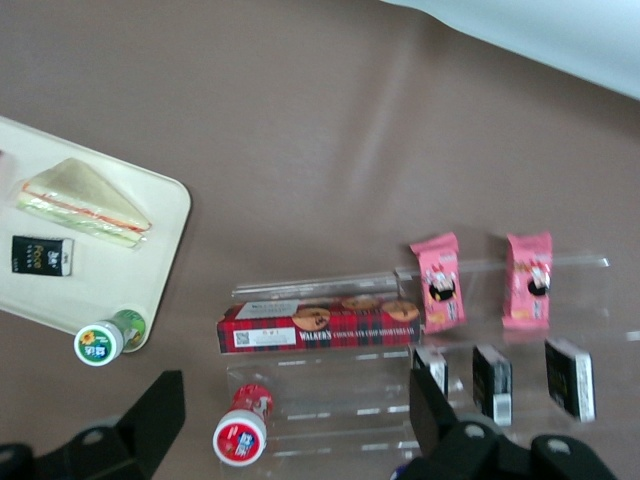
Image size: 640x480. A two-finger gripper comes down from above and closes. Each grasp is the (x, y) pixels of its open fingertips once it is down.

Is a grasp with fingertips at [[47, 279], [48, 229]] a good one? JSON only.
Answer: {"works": true}

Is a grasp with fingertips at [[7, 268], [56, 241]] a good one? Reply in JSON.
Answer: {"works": false, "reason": "finger_hits_object"}

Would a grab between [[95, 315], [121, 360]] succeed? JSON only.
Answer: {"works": true}

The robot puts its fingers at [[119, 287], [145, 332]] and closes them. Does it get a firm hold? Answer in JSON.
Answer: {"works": false, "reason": "misses"}

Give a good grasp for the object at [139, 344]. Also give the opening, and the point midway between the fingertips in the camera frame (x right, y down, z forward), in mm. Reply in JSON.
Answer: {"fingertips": [[93, 314], [124, 361]], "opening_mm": 76, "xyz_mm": [-291, 132, 517]}

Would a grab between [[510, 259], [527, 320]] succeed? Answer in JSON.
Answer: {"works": false, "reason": "too_narrow"}

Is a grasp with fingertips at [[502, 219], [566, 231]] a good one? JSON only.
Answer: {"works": false, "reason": "slips"}

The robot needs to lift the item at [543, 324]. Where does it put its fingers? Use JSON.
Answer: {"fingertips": [[486, 282], [551, 287]]}

